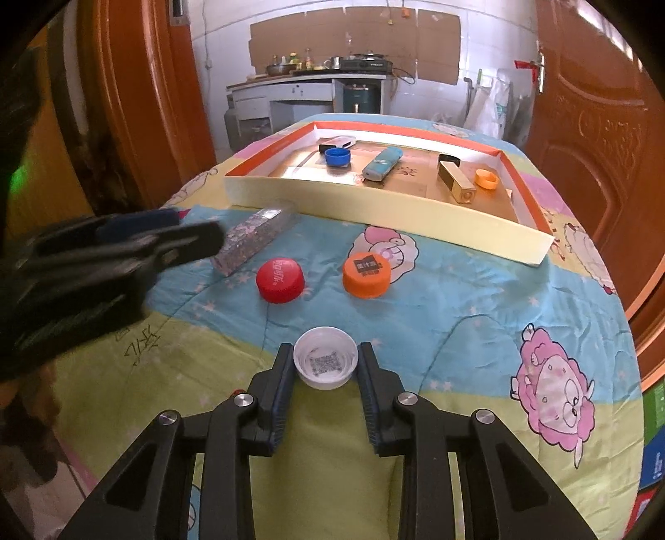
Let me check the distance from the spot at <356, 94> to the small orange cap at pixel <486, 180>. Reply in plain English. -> About 1650 millimeters apart.
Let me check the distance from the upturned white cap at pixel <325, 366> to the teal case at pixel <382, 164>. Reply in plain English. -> About 224 millimeters apart.
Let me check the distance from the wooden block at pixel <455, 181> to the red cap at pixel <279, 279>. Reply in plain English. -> About 198 millimeters apart.
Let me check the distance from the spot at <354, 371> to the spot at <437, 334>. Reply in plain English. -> About 54 millimeters apart.
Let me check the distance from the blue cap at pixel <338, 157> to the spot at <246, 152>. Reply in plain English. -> About 183 millimeters apart.
